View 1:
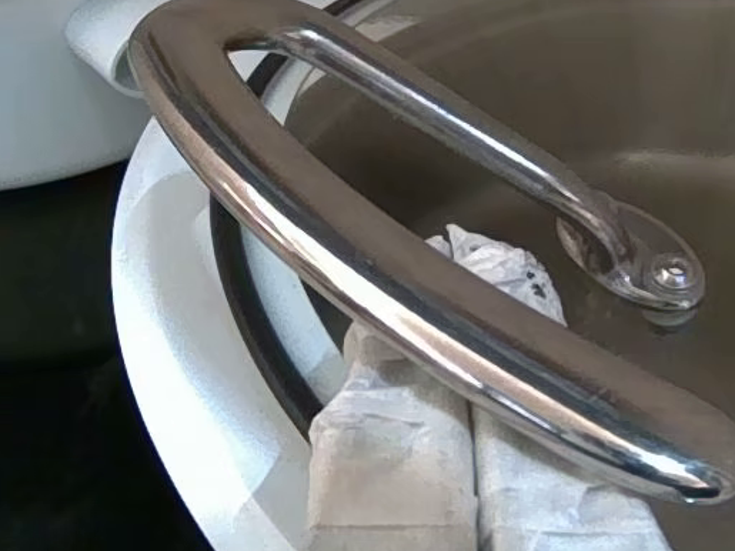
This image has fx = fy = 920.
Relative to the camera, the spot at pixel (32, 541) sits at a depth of 299 mm.
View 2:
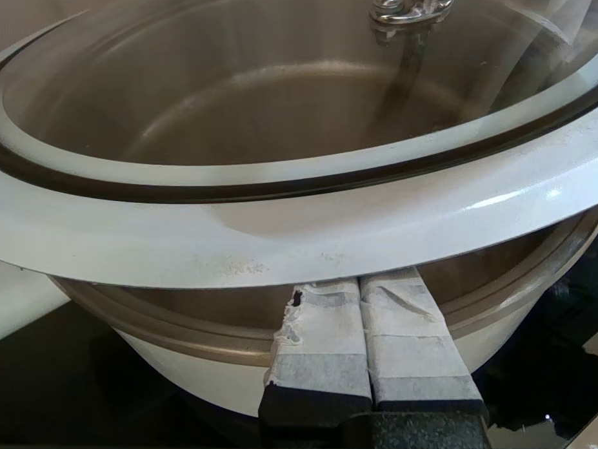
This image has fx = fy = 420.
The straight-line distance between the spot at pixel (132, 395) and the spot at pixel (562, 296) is 284 mm.
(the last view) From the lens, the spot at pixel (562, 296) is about 275 mm away.
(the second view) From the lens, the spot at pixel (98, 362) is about 267 mm away.
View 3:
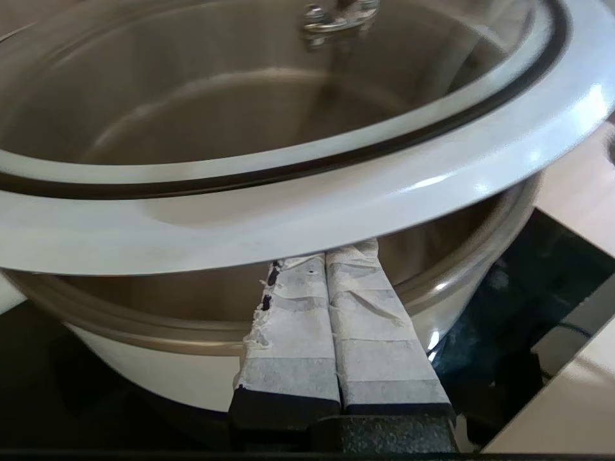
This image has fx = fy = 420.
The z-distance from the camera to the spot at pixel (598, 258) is 317 mm.
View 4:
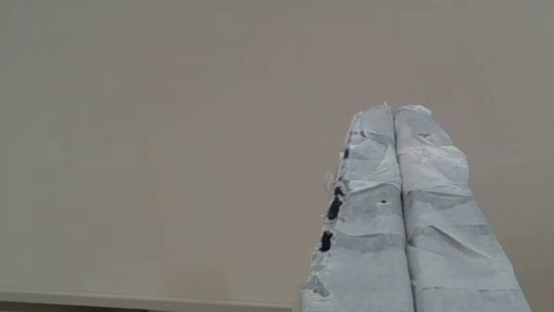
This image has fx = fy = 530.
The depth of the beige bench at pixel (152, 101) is 293 mm.
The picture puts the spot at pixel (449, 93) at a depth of 263 mm.
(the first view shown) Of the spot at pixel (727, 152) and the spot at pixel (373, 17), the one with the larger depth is the spot at pixel (727, 152).
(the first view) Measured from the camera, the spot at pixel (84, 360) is 362 mm away.
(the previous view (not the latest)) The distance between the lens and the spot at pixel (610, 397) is 253 mm.
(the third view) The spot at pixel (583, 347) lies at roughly 273 mm from the camera.
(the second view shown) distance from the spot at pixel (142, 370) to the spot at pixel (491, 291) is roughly 210 mm
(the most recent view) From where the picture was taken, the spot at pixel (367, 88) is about 273 mm away.
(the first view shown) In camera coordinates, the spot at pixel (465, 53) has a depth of 302 mm.
